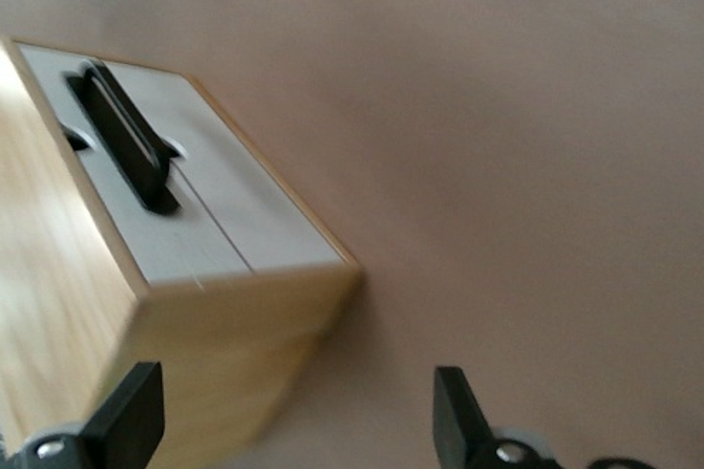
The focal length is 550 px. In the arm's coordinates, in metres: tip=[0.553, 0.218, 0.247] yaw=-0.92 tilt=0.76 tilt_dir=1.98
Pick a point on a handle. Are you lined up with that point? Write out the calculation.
Handle: pixel (140, 152)
Where the gripper would land if it went straight down: (578, 291)
Error right in the image ~ -0.254 m
Error up in the image ~ 0.096 m
Image right, in the arm's axes = (cos(yaw), sin(yaw)) = (cos(-0.92), sin(-0.92)) = (0.606, -0.796)
Image up, in the arm's axes = (-sin(yaw), cos(yaw)) = (0.796, 0.606)
Move = error right * image right + error up * image up = -0.254 * (0.606, -0.796) + 0.096 * (0.796, 0.606) = (-0.078, 0.260) m
New position = tip + move = (0.553, 0.218) + (-0.078, 0.260) = (0.475, 0.478) m
Length of the move = sqrt((-0.078)**2 + 0.260**2) = 0.271 m
Lined up (within 0.02 m)? 0.271 >= 0.02, so no
